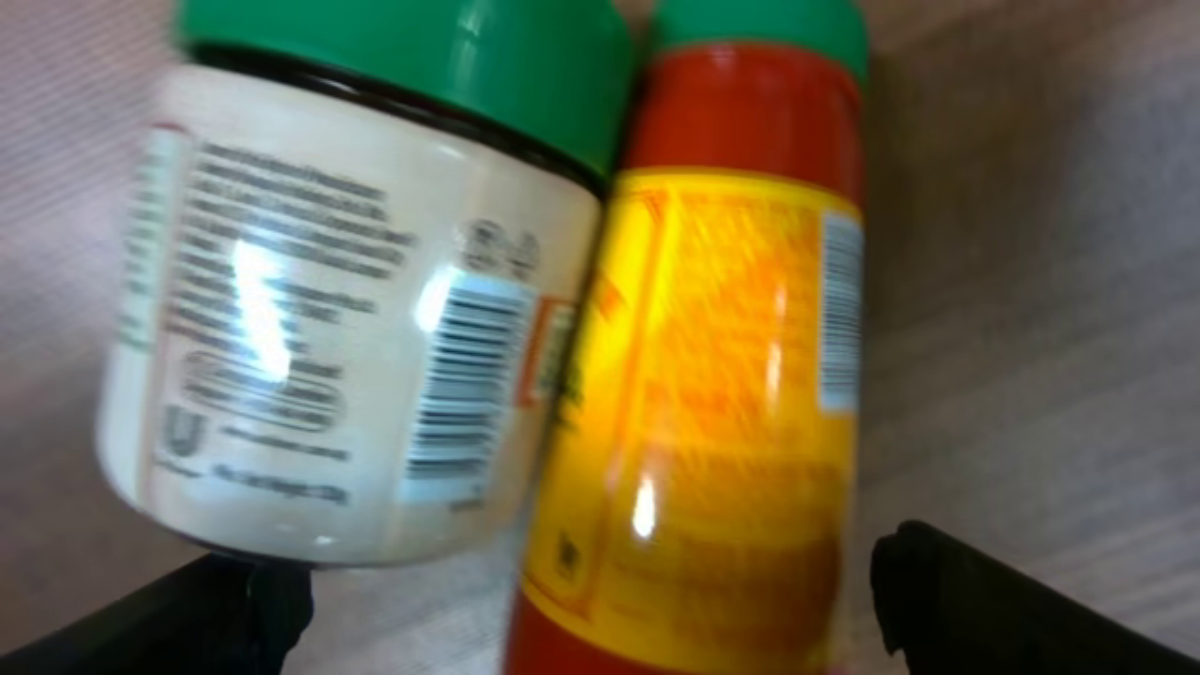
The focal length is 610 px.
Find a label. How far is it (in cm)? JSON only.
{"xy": [685, 561], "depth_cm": 8.6}
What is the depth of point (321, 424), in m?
0.074
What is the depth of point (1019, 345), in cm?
13.9
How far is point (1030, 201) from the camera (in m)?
0.135
